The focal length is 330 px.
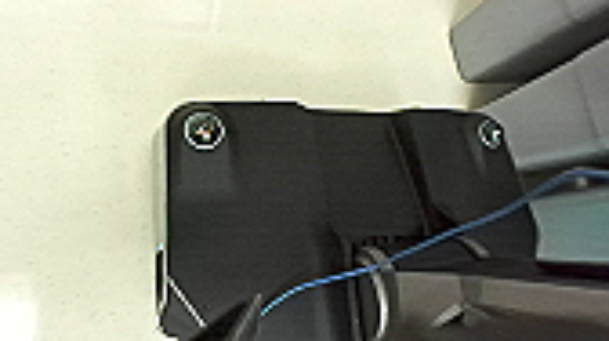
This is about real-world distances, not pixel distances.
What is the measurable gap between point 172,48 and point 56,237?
0.47 m

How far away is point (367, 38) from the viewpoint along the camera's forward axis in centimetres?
97.4

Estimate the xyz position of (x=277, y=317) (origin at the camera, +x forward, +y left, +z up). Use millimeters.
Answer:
(408, 34, -182)

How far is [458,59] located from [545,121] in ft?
1.33

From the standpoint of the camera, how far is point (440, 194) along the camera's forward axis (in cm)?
55.8

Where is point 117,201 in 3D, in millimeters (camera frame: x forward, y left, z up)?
(671, 380, -63)

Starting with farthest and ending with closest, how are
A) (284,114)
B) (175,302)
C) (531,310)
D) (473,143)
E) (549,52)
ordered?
1. (549,52)
2. (473,143)
3. (284,114)
4. (175,302)
5. (531,310)

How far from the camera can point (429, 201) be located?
1.806 ft

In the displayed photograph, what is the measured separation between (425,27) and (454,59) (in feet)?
0.47

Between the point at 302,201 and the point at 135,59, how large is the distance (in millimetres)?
547

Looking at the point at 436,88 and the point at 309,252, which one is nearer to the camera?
the point at 309,252

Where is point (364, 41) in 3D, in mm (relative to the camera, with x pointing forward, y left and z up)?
(968, -176, 378)

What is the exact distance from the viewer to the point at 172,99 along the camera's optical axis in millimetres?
747

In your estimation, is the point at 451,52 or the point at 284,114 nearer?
the point at 284,114

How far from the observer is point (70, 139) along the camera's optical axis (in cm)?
66.9

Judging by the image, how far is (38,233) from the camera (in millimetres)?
623

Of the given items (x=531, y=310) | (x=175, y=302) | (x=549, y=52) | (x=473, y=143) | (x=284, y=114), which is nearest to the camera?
(x=531, y=310)

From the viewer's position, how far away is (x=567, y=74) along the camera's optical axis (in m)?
0.74

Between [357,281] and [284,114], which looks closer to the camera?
[357,281]

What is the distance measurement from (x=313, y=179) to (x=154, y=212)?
0.38 metres

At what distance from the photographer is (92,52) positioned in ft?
2.35

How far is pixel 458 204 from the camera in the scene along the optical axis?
565 millimetres

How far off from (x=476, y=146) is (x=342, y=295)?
40.3cm
